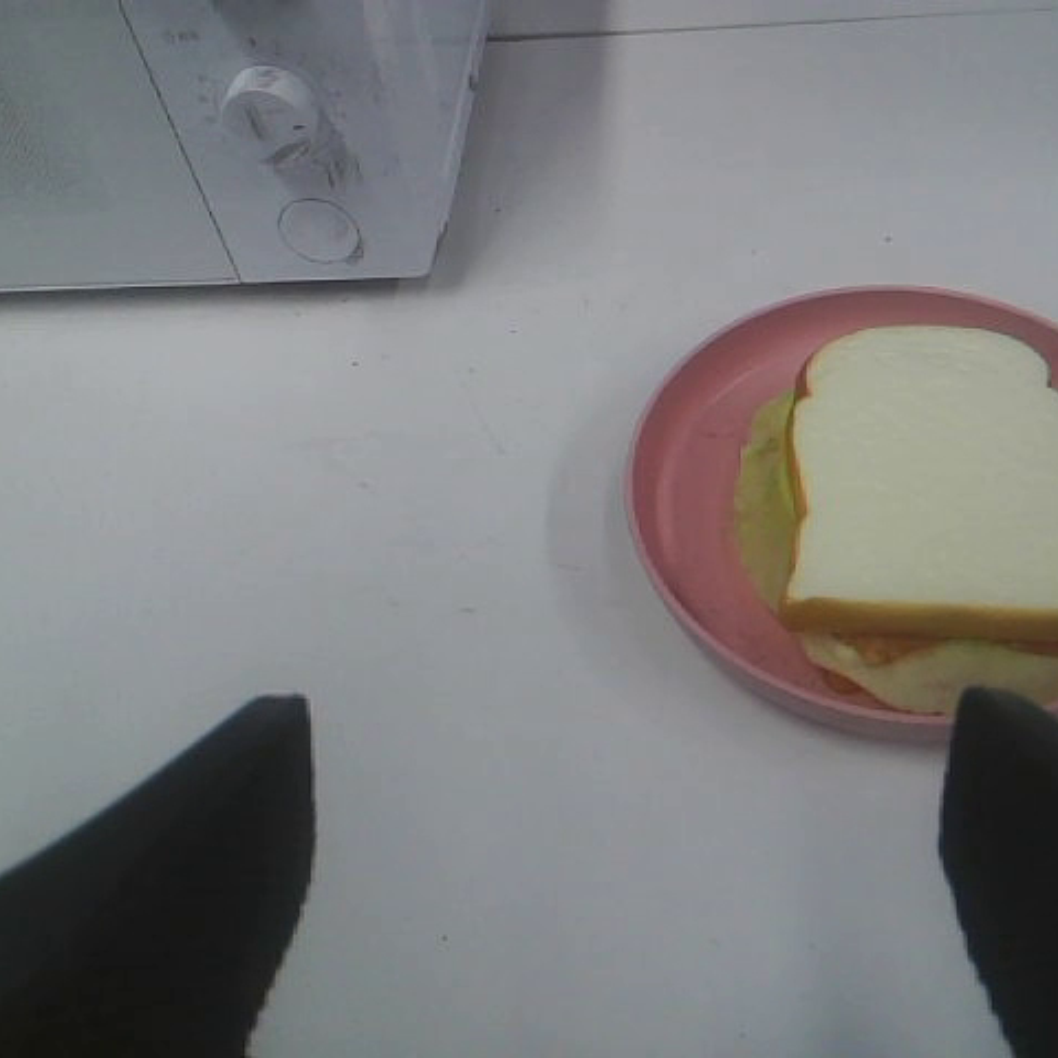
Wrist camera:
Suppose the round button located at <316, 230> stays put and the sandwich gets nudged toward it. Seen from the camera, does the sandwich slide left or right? Left.
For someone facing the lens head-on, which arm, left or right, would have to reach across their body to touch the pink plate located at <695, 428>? Right.
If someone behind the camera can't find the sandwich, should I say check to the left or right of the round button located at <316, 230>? Right.
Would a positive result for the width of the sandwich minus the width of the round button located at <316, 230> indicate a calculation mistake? No.
